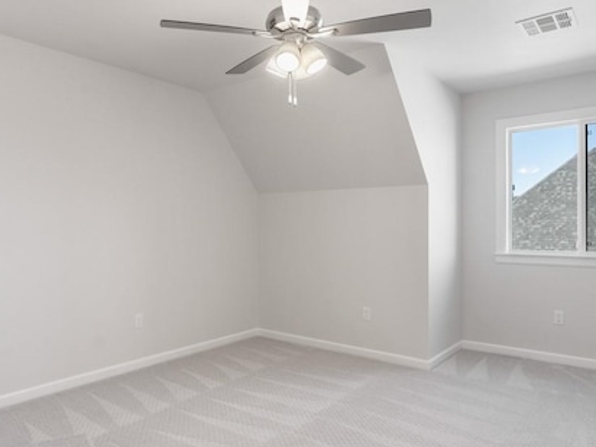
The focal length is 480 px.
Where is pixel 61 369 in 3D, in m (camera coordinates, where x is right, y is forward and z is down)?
(-1.72, 3.43, 1.06)

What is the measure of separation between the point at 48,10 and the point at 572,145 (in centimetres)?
411

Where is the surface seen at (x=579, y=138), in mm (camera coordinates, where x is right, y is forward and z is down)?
(2369, 4165, -718)

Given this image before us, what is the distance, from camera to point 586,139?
415 centimetres

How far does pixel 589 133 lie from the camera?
414 centimetres

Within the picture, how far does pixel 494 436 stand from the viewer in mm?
2751

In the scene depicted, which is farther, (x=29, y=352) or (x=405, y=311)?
(x=405, y=311)

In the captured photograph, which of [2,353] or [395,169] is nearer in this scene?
[2,353]

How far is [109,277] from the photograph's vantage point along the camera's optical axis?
3.75 m

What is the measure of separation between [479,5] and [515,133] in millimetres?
2010

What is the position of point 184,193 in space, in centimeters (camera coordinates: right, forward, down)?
(-104, 437, -28)

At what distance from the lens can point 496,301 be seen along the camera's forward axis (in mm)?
4485

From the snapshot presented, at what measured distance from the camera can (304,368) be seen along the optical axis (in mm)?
4029

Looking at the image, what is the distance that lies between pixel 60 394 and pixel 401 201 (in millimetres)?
3053

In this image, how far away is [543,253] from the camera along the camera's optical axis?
14.0 ft

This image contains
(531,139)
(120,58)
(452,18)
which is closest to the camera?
(452,18)

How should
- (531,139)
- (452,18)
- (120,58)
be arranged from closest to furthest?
(452,18) → (120,58) → (531,139)

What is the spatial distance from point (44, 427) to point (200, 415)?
2.99 feet

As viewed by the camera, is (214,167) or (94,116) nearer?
(94,116)

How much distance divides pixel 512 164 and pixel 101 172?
3.59 metres

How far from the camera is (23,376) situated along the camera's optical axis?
3223 millimetres

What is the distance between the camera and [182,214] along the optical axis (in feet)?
14.3

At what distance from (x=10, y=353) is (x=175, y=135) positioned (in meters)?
2.16
